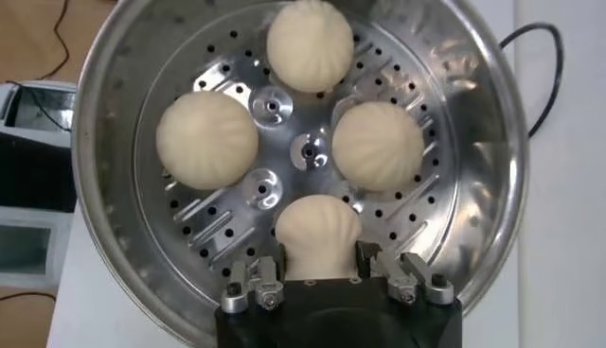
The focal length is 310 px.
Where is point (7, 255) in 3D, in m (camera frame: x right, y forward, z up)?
(-0.749, 0.777, -0.191)

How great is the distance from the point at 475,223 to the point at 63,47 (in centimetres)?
140.9

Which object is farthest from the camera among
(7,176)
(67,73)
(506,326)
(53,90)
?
(67,73)

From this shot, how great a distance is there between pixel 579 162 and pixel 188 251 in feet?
1.873

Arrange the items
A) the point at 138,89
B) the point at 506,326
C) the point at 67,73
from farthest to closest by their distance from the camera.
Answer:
the point at 67,73 > the point at 506,326 > the point at 138,89

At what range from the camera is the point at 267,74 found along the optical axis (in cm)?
25.9

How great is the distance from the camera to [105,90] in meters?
0.201

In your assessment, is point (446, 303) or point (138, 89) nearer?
point (446, 303)

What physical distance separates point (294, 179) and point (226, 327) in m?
0.137

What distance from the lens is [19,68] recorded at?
107.2cm

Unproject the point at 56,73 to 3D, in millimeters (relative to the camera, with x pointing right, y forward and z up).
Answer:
(-877, 1086, 375)

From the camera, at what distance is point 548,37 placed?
48.9 cm

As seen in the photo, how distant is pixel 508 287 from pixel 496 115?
0.326 m

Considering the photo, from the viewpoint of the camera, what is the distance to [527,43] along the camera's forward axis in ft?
1.583

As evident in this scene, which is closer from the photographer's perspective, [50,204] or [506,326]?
[506,326]

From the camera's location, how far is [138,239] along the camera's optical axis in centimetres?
23.3

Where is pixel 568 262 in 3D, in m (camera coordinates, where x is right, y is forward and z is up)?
(0.389, 0.456, -0.122)

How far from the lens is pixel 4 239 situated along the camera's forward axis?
0.778 m

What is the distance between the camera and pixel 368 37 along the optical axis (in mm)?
269

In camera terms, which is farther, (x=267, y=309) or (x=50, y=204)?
(x=50, y=204)

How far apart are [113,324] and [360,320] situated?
35.3 cm

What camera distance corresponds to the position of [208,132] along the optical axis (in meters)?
0.209

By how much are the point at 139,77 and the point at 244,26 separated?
91mm
